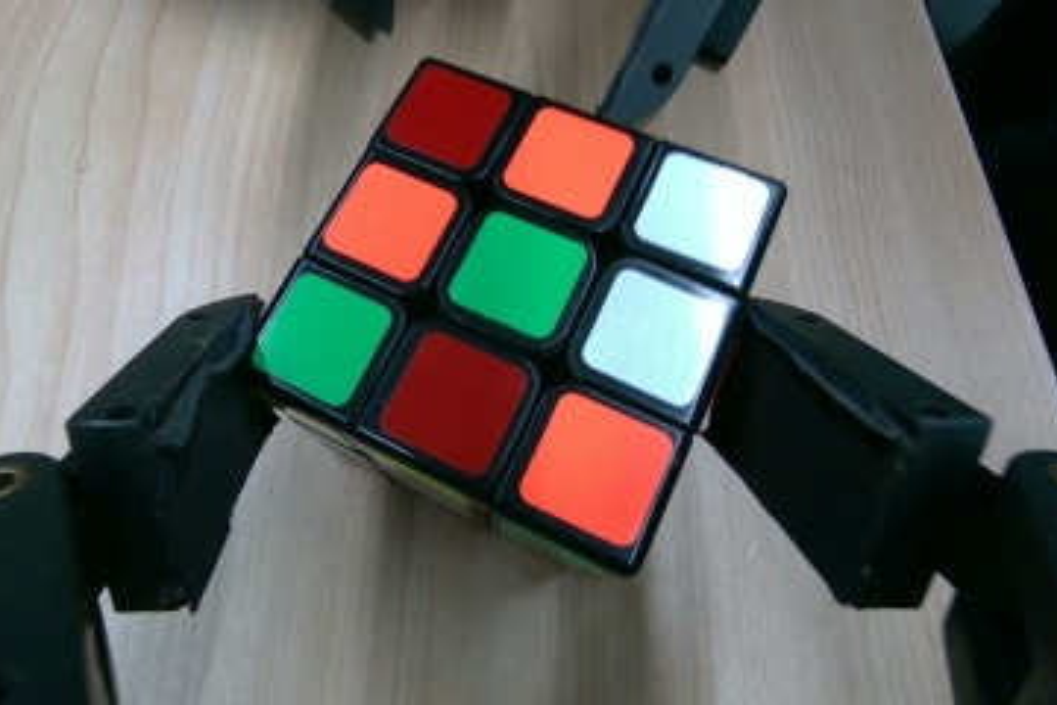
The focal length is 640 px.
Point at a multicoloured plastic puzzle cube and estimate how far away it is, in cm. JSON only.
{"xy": [494, 342], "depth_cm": 7.6}
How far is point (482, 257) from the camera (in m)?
0.080
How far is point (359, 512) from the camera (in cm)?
12.9
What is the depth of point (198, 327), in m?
0.081
